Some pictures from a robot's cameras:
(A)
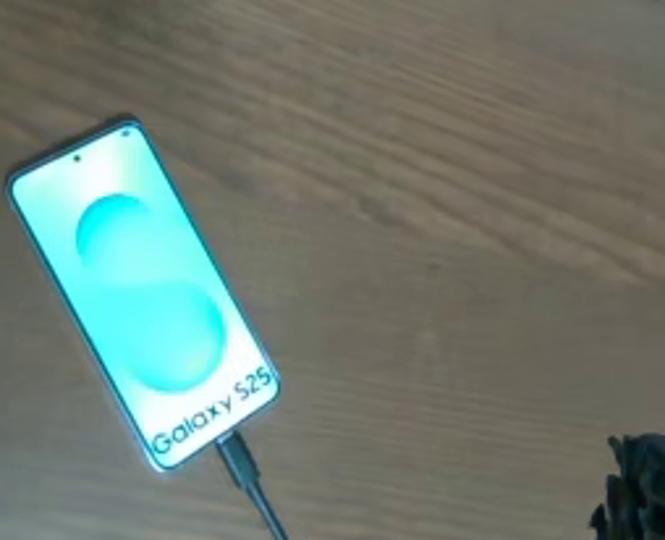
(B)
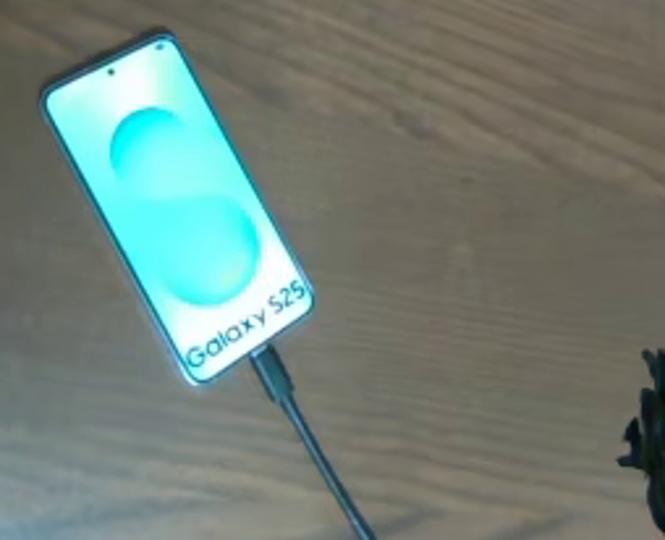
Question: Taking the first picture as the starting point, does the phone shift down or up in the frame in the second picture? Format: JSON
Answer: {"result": "up"}

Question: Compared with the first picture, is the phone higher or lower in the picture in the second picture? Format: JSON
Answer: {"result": "higher"}

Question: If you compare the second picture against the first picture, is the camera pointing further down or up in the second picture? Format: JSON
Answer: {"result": "down"}

